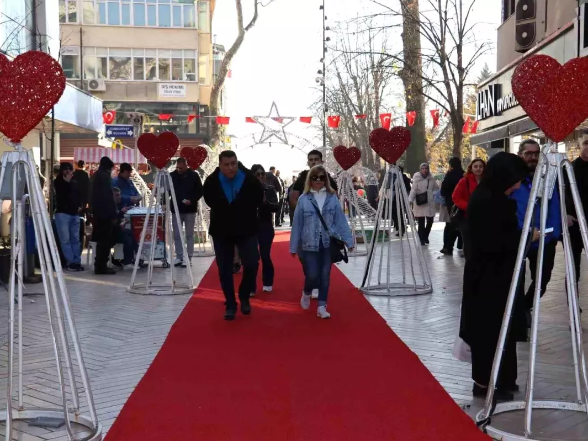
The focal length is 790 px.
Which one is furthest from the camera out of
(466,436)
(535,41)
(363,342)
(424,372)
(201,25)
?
(201,25)

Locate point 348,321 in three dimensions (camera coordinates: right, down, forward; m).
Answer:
(0.55, 1.03, 8.03)

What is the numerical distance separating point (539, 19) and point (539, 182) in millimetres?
13735

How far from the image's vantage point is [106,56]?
46.7 m

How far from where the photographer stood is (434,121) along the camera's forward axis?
28886 millimetres

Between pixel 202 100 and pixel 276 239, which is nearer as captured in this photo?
pixel 276 239

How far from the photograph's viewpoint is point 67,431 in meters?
4.53

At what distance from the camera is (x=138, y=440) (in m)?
4.36

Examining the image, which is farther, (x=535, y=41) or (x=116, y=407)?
(x=535, y=41)

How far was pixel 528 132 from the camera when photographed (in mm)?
16334

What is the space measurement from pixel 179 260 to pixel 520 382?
9.09 m

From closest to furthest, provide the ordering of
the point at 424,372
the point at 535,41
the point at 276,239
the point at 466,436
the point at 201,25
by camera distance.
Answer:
the point at 466,436 < the point at 424,372 < the point at 535,41 < the point at 276,239 < the point at 201,25

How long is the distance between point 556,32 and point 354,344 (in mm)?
10426

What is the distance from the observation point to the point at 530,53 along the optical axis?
16.8 metres

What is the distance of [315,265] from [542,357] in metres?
2.70

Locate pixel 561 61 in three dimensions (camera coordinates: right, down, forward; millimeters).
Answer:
(5018, -2980, 14812)

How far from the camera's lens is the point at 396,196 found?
9964 mm

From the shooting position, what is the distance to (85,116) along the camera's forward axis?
825 inches

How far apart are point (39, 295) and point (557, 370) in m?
6.75

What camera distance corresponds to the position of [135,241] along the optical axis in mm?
13425

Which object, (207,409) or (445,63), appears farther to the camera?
(445,63)

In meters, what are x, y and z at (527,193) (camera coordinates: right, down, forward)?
(1.94, -0.22, 6.57)

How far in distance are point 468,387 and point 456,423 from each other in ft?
2.86
